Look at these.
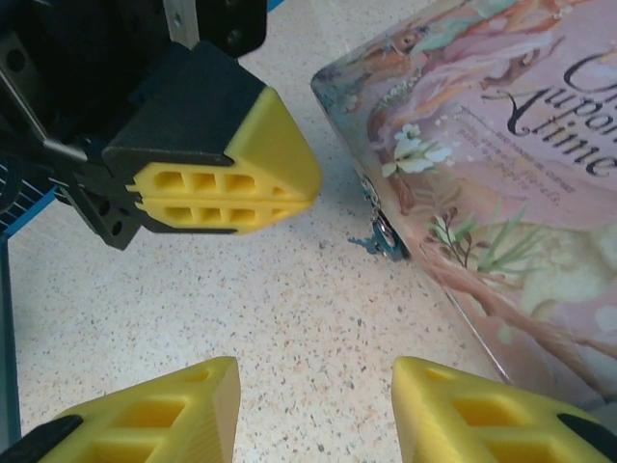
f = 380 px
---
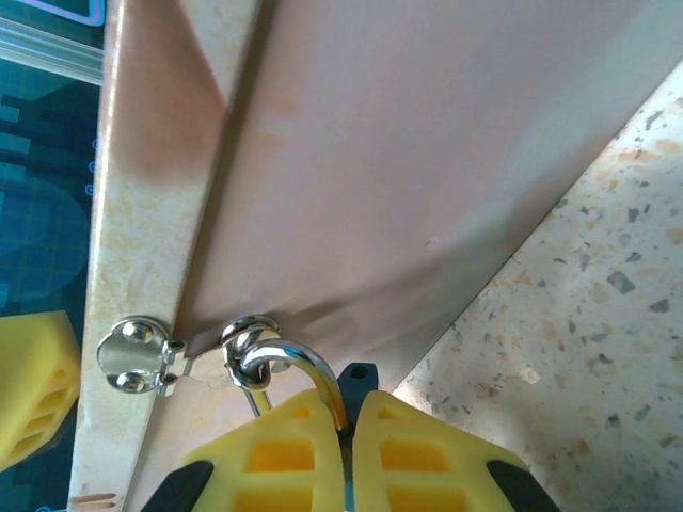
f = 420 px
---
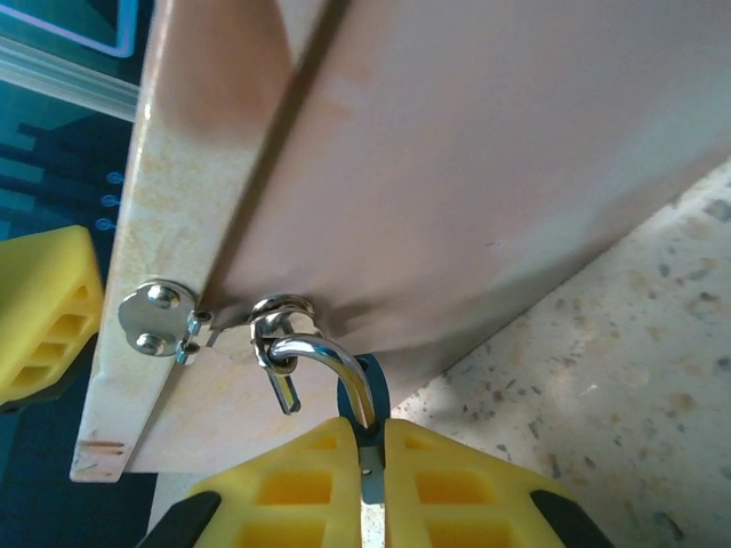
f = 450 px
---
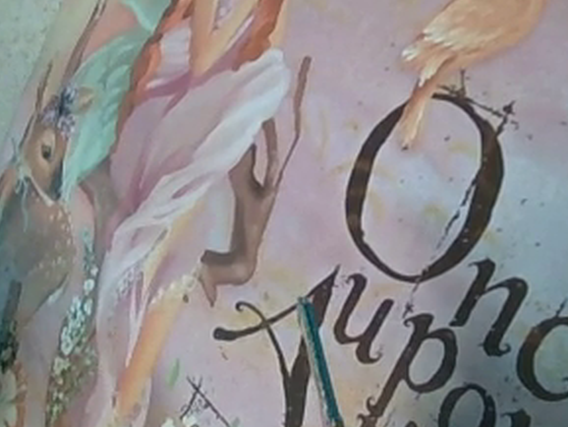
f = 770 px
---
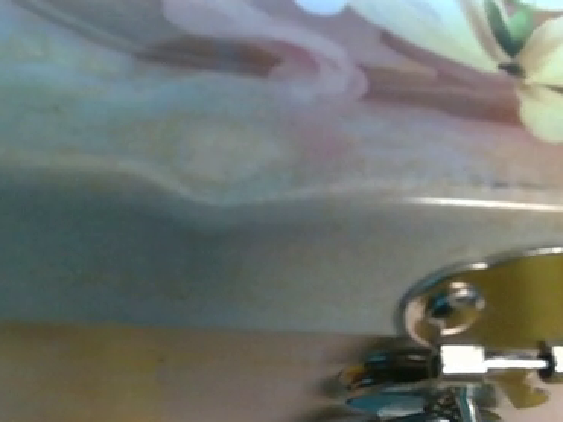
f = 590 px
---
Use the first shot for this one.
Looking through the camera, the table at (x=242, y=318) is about 281 millimetres away.
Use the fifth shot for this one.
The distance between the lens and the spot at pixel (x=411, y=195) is 50 millimetres.
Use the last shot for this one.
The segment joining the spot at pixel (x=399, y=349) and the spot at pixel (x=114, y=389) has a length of 36 millimetres.
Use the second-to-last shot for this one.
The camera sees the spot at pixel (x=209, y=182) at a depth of 144 millimetres.
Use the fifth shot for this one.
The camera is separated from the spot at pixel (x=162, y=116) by 52 millimetres.
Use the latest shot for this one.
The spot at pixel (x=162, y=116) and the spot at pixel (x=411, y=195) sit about 22 millimetres from each other.
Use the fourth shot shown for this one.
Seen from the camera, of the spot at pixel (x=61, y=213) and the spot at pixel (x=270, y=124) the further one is the spot at pixel (x=61, y=213).
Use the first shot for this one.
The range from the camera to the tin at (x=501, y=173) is 155 millimetres.
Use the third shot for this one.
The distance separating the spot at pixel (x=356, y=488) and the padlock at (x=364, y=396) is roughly 24 millimetres.
